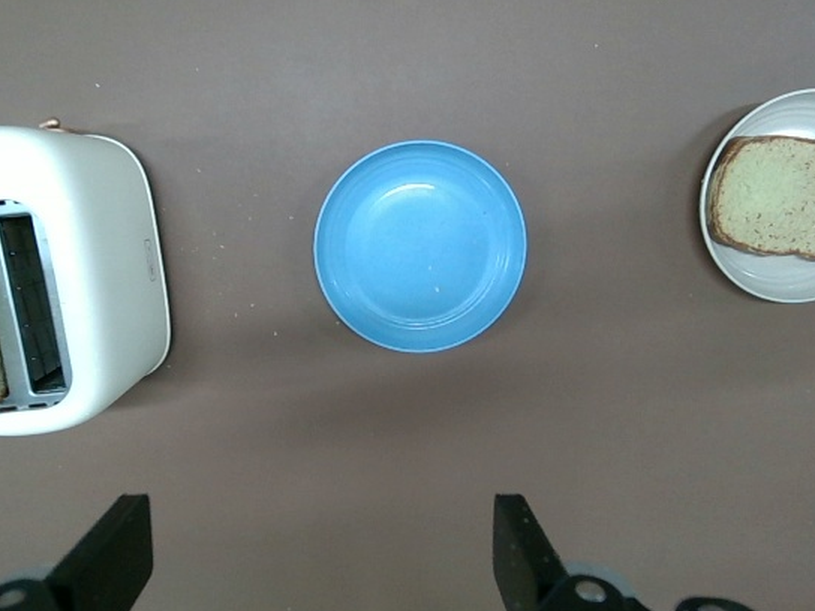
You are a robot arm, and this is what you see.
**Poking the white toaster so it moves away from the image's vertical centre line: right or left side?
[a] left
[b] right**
b

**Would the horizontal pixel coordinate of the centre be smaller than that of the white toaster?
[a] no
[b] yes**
a

